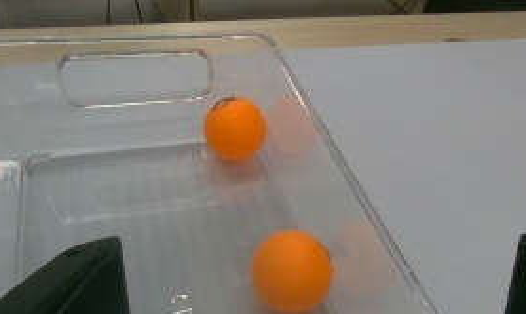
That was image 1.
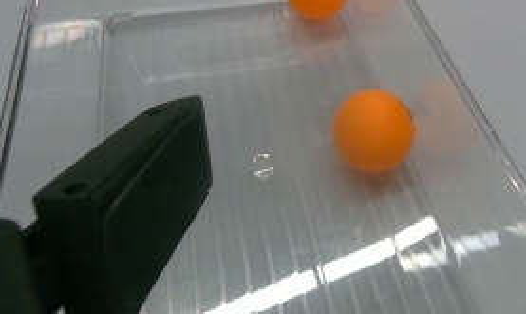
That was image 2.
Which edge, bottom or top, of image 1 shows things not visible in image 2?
Top
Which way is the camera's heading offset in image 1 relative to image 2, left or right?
Right
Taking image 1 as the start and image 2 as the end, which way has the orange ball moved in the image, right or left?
Right
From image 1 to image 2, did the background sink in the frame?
No
